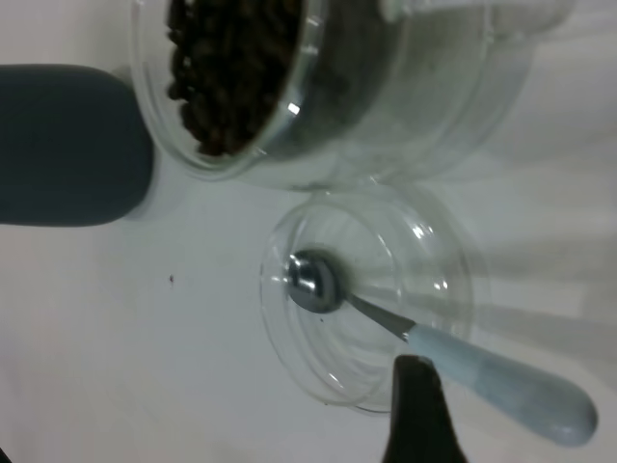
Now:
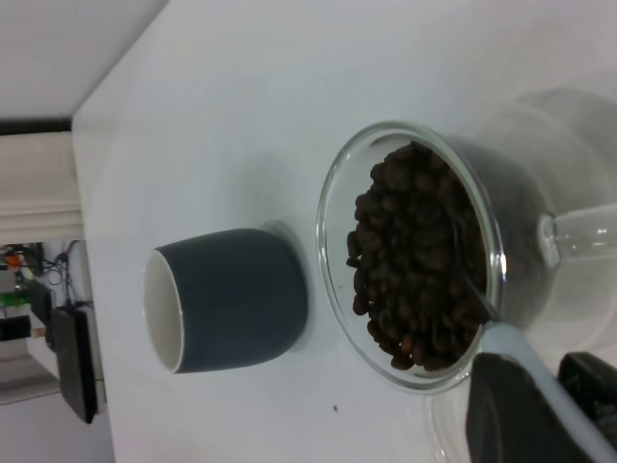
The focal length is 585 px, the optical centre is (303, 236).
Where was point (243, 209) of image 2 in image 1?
[91, 56]
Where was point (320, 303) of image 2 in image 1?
[165, 161]
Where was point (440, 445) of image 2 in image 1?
[270, 308]
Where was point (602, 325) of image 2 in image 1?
[445, 160]
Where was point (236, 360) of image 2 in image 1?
[57, 213]
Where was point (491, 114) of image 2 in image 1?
out of view
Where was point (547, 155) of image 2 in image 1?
out of view
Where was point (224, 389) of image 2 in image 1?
[59, 268]
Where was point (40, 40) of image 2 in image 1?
out of view
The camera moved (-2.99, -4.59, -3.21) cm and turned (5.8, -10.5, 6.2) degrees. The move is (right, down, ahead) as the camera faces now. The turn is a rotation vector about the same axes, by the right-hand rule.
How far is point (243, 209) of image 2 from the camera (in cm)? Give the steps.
Same point in image 1: (91, 56)
Lens distortion: small
With the camera's turn undone = (91, 56) rotated by (-5.8, 10.5, -6.2) degrees = (196, 143)
Shift in y = 143 - 209 = -66 px
Pixels from centre = 143 - 236 = -93 px
Depth = (focal length * move down - pixels from centre * move ahead) / shift = (585 * (-4.59) - (-93) * (-3.21)) / (-66) = (-2685.15 - 298.53) / (-66) = -2983.68 / (-66) = 45.2 cm
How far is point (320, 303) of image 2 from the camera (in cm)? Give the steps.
Same point in image 1: (165, 161)
Lens distortion: small
With the camera's turn undone = (165, 161) rotated by (-5.8, 10.5, -6.2) degrees = (271, 231)
Shift in y = 231 - 303 = -72 px
Pixels from centre = 231 - 236 = -5 px
Depth = (focal length * move down - pixels from centre * move ahead) / shift = (585 * (-4.59) - (-5) * (-3.21)) / (-72) = (-2685.15 - 16.05) / (-72) = -2701.2 / (-72) = 37.5 cm
